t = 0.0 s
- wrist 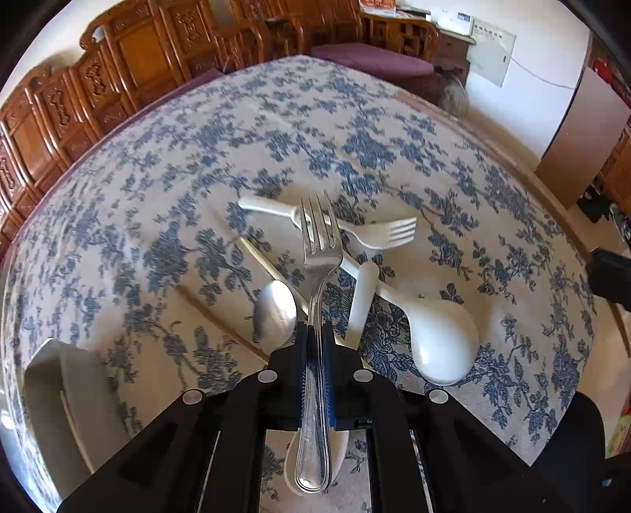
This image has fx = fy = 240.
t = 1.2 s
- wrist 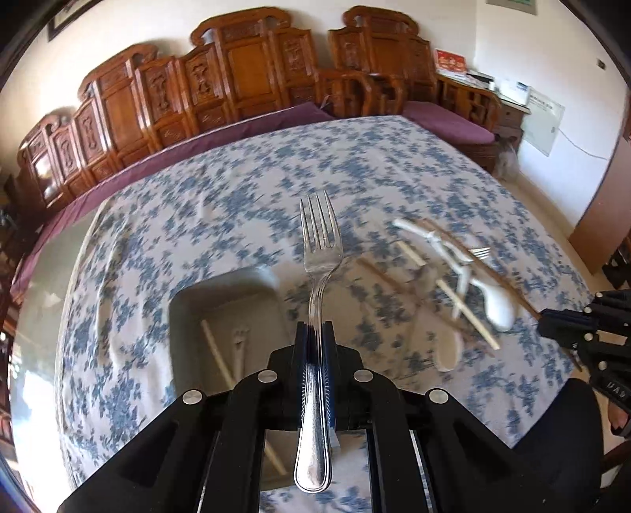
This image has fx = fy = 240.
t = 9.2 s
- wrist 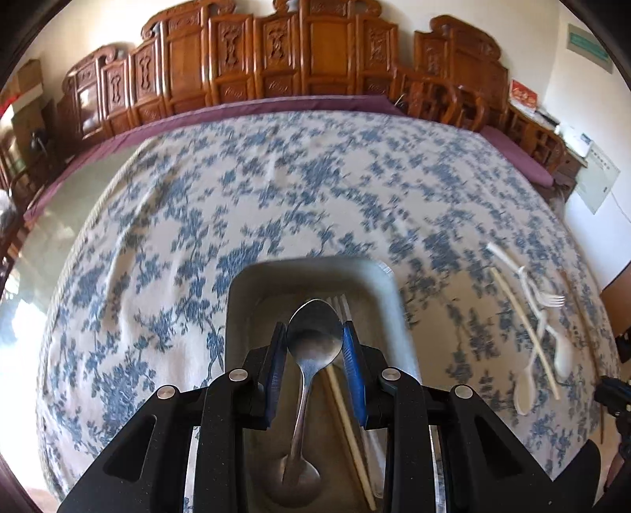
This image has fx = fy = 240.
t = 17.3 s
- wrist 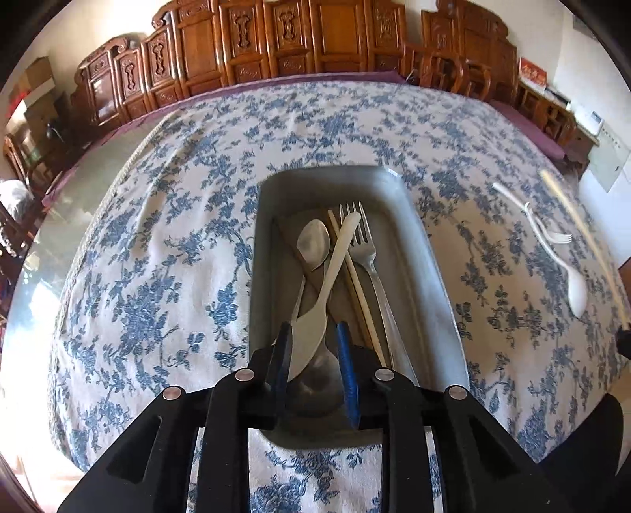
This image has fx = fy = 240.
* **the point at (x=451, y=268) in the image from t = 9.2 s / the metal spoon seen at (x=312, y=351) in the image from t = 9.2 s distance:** 20.7 centimetres
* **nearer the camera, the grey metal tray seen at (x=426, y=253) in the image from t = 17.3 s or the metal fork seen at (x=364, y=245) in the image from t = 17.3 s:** the grey metal tray
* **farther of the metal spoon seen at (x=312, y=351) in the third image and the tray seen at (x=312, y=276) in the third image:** the tray
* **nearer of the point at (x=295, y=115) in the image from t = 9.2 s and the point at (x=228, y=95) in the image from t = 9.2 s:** the point at (x=295, y=115) in the image from t = 9.2 s
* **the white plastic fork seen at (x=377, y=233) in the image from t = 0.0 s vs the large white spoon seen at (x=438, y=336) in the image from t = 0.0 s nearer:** the large white spoon
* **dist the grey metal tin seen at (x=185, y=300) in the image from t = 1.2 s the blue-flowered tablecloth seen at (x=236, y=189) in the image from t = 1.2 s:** 26.5 centimetres
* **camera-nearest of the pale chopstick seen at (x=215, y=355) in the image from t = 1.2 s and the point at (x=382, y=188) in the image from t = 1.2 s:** the pale chopstick seen at (x=215, y=355) in the image from t = 1.2 s
